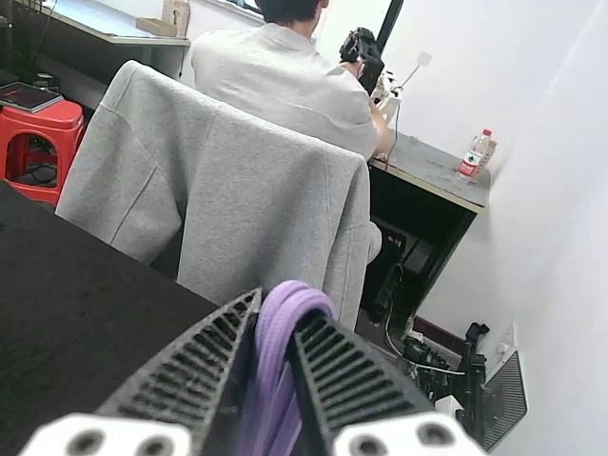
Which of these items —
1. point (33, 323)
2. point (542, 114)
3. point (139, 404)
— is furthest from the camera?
point (542, 114)

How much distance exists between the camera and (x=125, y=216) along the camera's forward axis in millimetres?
839

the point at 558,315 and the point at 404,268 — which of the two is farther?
the point at 404,268

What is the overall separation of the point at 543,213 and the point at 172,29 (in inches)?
79.86

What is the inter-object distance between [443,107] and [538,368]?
120.4 cm

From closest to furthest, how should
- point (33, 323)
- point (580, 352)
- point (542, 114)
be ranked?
1. point (33, 323)
2. point (580, 352)
3. point (542, 114)

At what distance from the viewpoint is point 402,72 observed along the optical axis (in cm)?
200.7

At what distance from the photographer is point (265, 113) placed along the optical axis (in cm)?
87.7

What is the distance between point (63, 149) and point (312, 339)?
1829 mm

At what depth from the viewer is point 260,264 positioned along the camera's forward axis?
2.789 feet

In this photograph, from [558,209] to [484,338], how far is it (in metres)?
0.638

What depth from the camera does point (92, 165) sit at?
0.802 metres

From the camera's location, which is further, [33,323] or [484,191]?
[484,191]

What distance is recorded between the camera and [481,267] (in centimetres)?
191.2

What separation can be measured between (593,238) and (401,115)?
103.5 cm

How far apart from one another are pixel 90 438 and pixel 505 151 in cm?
216.6

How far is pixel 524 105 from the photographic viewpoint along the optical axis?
187.2cm

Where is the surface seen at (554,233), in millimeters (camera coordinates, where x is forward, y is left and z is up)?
(1691, -968, -22)

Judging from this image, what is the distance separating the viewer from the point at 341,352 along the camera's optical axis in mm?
104

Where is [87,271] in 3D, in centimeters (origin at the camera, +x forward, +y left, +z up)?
(61.5, 31.0, -6.2)

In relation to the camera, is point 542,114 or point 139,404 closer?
point 139,404

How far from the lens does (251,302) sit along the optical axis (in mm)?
127

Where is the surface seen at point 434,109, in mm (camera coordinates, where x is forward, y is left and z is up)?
(2027, -610, 552)
